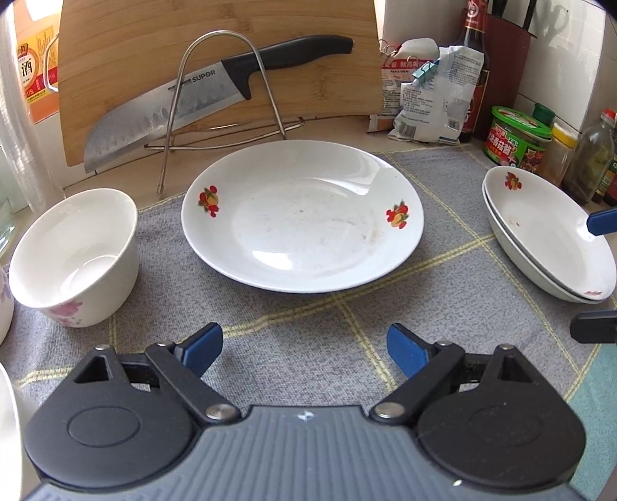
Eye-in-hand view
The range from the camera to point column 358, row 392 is 14.5 cm.
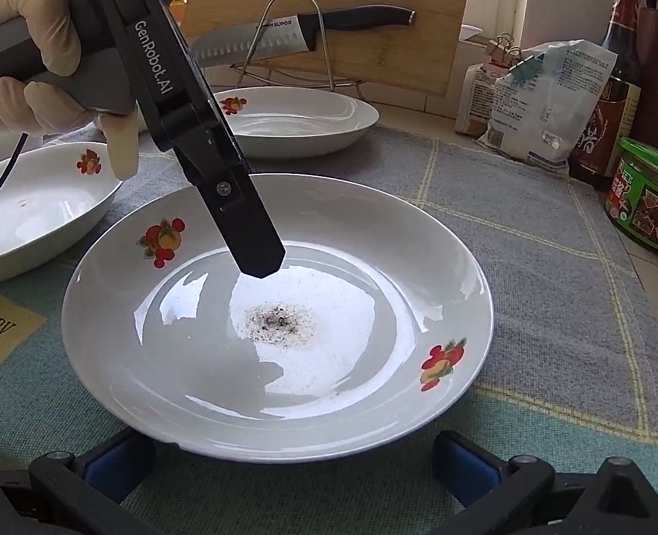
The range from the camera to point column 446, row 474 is 11.6 cm.
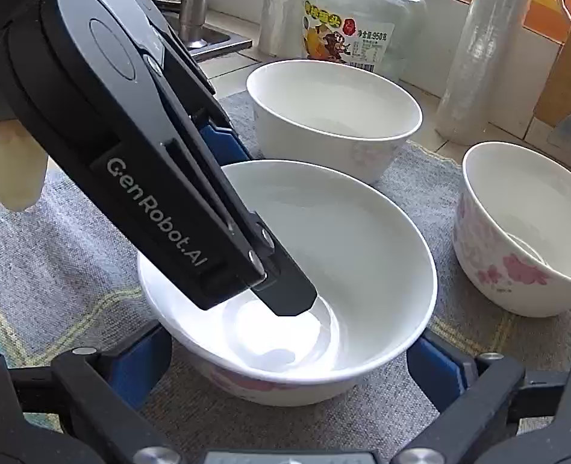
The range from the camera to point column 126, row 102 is 8.4 cm.
